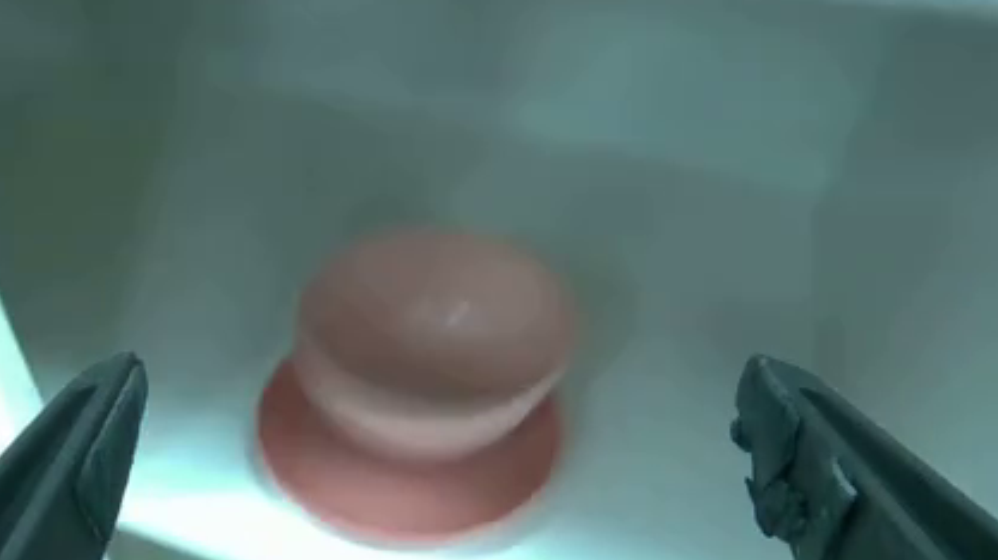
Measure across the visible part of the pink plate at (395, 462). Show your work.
Physical size: about 14.6 cm
Edges: (261, 445), (544, 481)
Size in pixels = sqrt((544 - 261)^2 + (481 - 445)^2) = 285 px
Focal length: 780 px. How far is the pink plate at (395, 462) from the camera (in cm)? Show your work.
Distance = focal length * physical size / size in pixels = 780 * 14.6 / 285 = 40.0 cm
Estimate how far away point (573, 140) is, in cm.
64.1
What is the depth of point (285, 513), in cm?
39.6
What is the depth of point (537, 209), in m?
0.581
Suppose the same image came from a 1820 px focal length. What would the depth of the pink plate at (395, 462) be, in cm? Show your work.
Distance = focal length * physical size / size in pixels = 1820 * 14.6 / 285 = 93.2 cm
